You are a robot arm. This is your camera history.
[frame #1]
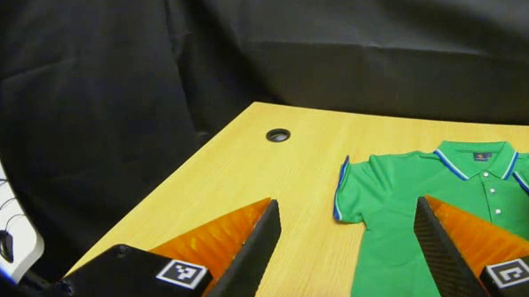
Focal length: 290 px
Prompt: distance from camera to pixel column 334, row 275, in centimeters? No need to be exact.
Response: 30

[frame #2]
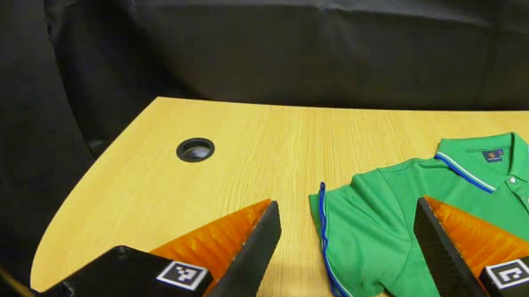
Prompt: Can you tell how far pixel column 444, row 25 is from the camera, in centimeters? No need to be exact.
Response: 33

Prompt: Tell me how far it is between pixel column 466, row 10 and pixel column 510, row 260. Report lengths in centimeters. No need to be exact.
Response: 44

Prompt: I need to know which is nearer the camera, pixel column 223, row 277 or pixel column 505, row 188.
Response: pixel column 223, row 277

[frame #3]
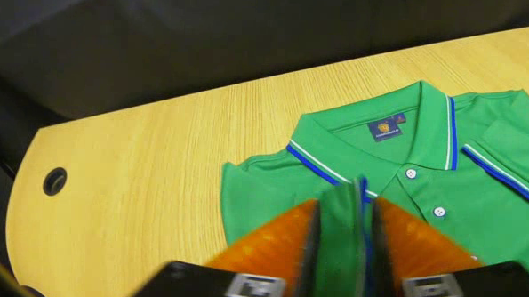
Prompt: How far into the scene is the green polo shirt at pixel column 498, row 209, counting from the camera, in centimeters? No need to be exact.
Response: 15

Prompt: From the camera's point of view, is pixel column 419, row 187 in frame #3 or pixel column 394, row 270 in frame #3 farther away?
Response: pixel column 419, row 187 in frame #3

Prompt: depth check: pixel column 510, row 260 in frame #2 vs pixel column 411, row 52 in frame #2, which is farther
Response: pixel column 411, row 52 in frame #2

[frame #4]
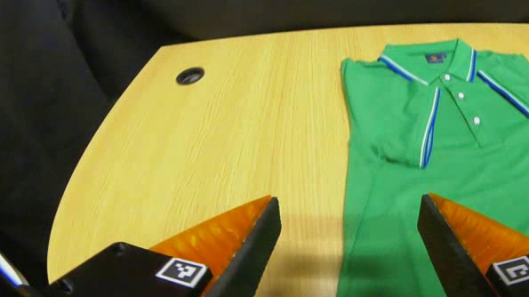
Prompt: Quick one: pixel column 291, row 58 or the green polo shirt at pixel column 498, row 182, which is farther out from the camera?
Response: pixel column 291, row 58

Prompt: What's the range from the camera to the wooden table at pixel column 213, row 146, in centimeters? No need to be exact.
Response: 34

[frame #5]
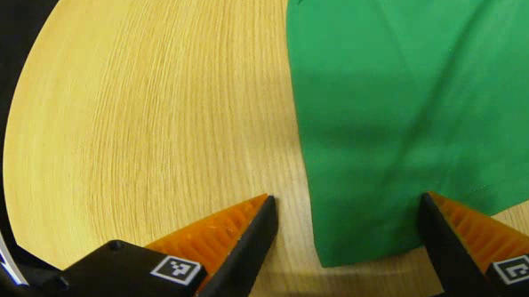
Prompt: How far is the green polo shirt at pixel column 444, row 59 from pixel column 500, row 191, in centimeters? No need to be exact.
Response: 10

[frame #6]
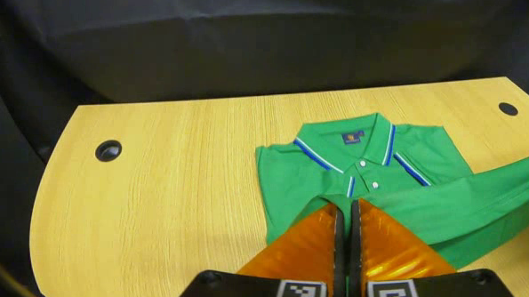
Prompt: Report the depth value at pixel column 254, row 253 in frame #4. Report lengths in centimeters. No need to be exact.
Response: 12

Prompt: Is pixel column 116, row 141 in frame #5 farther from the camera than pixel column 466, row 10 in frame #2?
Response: No.

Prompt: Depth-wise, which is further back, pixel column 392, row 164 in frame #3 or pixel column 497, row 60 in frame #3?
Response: pixel column 497, row 60 in frame #3

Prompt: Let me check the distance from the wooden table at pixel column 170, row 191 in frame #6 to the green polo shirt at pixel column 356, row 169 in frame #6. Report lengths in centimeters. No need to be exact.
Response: 28

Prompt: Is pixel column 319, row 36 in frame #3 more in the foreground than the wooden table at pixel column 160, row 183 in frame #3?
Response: No.

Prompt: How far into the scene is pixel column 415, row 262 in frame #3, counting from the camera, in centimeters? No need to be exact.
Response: 8

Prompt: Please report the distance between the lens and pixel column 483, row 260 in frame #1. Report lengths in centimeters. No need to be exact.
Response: 8

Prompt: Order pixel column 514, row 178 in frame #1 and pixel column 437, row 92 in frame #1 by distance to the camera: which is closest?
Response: pixel column 514, row 178 in frame #1

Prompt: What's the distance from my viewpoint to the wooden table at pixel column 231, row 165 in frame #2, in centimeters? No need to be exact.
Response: 35

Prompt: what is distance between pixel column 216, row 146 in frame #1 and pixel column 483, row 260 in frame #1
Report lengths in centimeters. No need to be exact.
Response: 55

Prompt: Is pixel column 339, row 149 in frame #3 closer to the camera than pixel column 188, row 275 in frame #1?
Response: No.

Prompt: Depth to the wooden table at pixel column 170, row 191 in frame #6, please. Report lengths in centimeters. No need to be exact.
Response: 40

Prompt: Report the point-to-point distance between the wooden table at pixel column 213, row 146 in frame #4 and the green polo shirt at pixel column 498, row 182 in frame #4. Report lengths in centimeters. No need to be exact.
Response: 31

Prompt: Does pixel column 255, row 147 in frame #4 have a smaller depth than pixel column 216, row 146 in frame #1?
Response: Yes.

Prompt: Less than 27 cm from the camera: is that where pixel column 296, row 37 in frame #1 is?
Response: No.

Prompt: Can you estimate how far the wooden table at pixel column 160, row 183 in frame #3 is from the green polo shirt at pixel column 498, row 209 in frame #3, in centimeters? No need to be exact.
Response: 29

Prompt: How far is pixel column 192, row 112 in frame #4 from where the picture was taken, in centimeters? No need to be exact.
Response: 40

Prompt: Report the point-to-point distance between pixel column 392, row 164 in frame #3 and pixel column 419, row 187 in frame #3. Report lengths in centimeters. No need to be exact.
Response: 3

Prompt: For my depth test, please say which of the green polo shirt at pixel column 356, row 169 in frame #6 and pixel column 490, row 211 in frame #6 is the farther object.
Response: green polo shirt at pixel column 356, row 169 in frame #6

